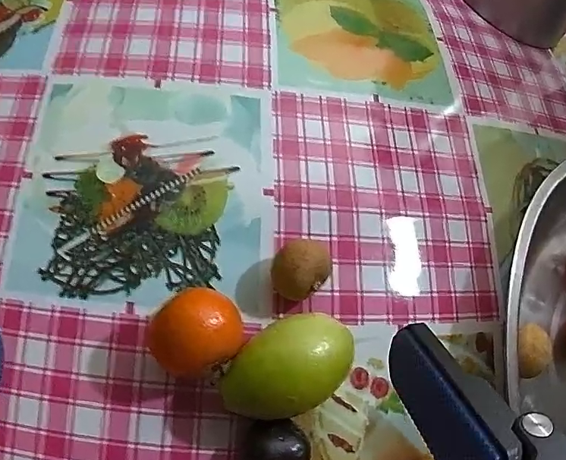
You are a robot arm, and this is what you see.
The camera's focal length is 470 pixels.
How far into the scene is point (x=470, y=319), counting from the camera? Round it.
22 centimetres
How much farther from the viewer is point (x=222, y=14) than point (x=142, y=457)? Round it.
9 centimetres
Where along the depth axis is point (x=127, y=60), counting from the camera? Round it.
24 centimetres
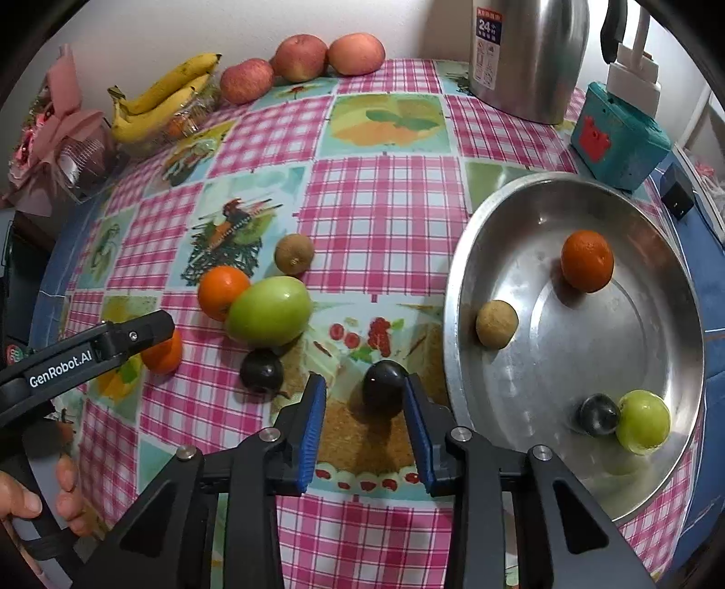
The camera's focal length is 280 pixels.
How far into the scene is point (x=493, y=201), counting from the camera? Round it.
14 centimetres
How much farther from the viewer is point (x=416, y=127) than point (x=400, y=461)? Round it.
7 centimetres
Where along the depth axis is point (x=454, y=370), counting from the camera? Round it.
12 centimetres
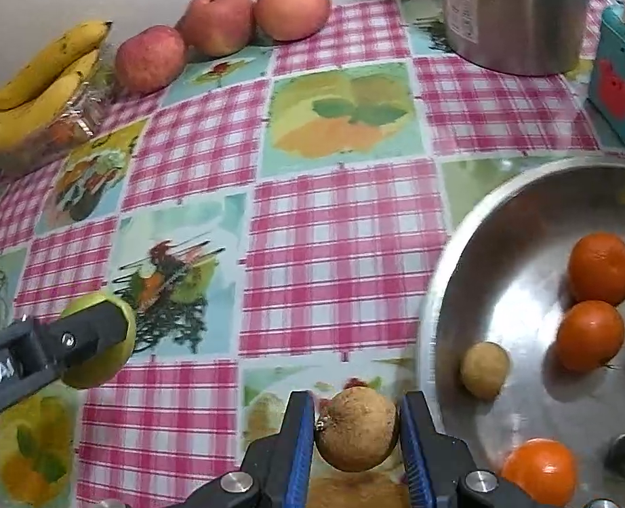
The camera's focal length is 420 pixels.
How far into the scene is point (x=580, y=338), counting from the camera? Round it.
16 centimetres
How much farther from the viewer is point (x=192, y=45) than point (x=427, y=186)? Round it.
14 centimetres
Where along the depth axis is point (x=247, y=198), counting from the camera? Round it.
29 centimetres
